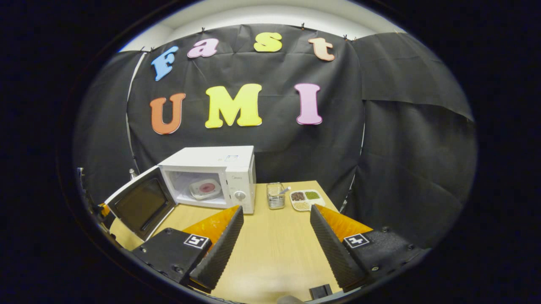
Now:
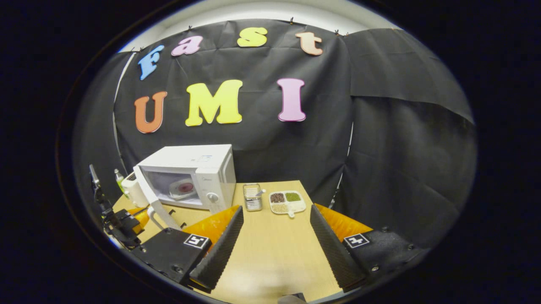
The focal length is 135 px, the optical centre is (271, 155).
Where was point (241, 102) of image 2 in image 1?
[260, 105]
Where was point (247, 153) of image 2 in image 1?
[266, 155]
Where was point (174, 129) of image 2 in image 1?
[193, 131]
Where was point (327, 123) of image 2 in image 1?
[341, 125]
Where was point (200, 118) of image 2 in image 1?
[220, 121]
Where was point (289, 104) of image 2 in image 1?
[307, 108]
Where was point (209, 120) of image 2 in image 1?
[230, 123]
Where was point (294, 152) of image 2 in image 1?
[311, 153]
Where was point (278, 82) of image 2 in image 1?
[295, 86]
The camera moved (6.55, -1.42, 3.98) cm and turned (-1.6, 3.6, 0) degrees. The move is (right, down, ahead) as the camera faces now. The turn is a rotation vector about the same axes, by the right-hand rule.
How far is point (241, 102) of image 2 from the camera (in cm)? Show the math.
In image 1: (260, 105)
Lens distortion: too large to triangulate
Depth by eye ≈ 73.5 cm
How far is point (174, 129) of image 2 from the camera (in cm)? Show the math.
In image 1: (193, 131)
Lens distortion: too large to triangulate
Depth by eye ≈ 67.4 cm
